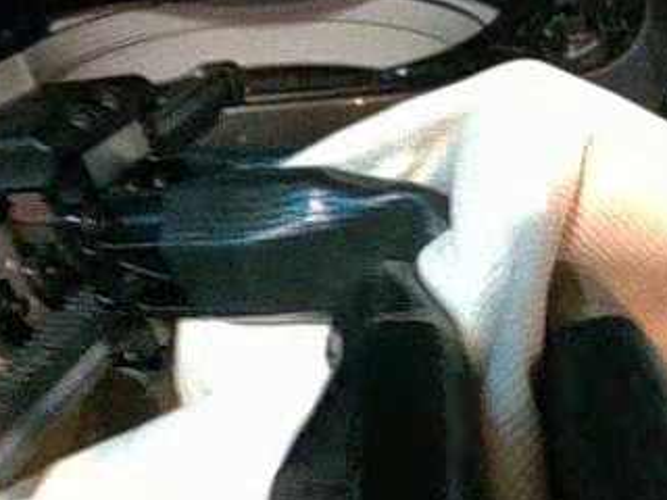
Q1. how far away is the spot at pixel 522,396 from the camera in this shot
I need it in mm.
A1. 72

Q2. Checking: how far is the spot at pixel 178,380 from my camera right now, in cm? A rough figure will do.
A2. 16

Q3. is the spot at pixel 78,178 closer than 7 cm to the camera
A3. no

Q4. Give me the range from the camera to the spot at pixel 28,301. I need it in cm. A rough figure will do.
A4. 16

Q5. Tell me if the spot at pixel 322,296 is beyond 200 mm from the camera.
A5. no

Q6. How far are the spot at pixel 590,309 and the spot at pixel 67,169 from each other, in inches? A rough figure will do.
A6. 4

